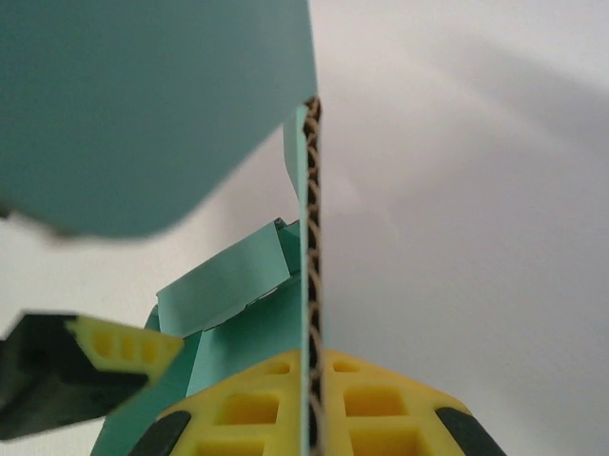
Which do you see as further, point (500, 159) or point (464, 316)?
point (500, 159)

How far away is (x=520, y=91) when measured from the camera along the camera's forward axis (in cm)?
28.3

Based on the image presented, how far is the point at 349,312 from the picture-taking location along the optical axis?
230 mm

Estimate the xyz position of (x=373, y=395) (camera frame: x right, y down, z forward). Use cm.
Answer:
(1.3, 3.3, 7.2)

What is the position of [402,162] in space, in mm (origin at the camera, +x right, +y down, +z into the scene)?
(72, -48, 279)

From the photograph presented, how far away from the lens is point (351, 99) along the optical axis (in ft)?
1.10

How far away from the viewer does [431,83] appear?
1.038 feet

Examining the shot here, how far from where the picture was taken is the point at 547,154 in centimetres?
24.7

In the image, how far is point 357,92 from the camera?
339mm

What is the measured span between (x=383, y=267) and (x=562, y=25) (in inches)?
10.40

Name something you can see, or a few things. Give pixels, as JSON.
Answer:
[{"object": "thin upright wall", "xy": [311, 238]}]

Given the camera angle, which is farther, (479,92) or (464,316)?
(479,92)

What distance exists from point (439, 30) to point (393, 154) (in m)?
0.16

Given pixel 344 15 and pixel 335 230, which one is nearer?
pixel 335 230

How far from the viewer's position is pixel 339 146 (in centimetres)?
30.8

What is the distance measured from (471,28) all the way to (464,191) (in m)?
0.19

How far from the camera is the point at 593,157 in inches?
9.29

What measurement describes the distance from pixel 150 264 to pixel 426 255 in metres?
0.21
